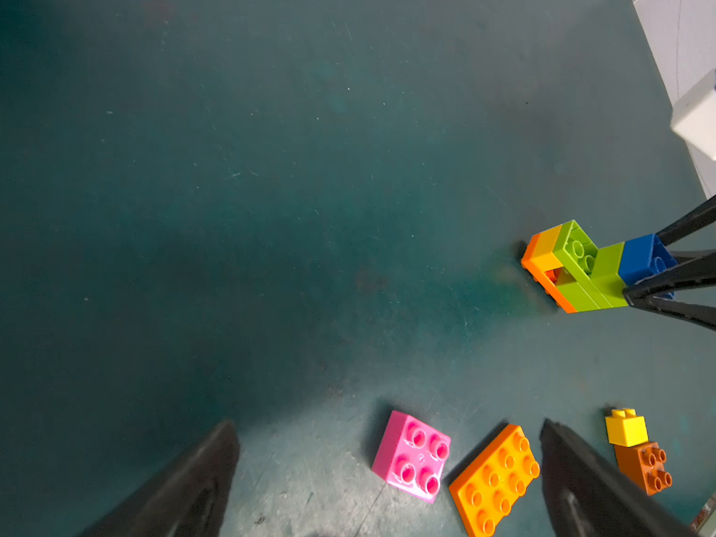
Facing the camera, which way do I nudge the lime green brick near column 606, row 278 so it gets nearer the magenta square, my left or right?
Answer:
Right.
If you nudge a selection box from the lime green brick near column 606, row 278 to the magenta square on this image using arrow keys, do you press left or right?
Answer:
Left.
